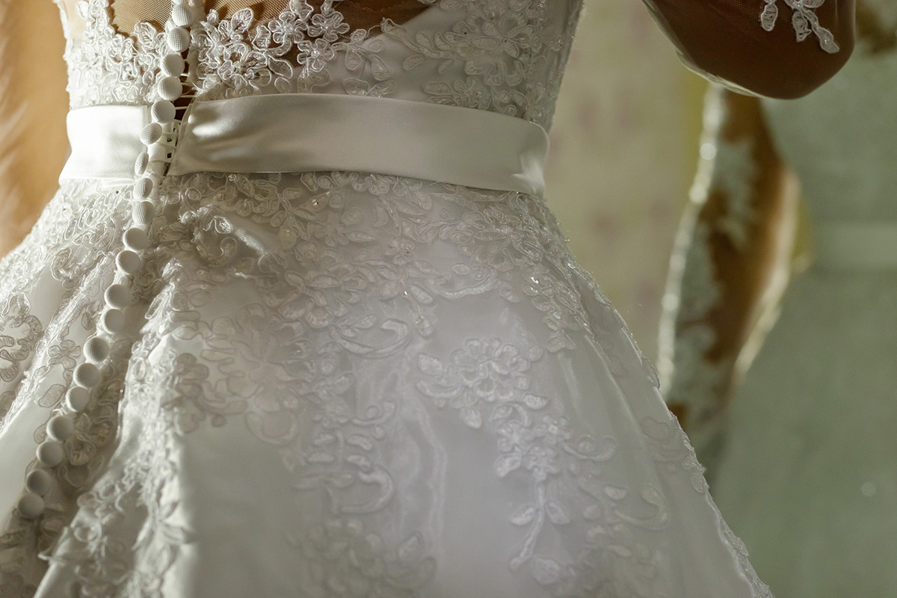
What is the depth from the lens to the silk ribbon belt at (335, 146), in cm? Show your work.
Edge pixels: (67, 131), (547, 146)
Physical size across the line of sight ~ 25.4 cm
Size in the image = sqrt((547 - 67)**2 + (146 - 131)**2) = 480 px
Focal length ~ 2090 px
Depth = focal length * physical size / size in the image = 2090 * 25.4 / 480 = 110.6 cm
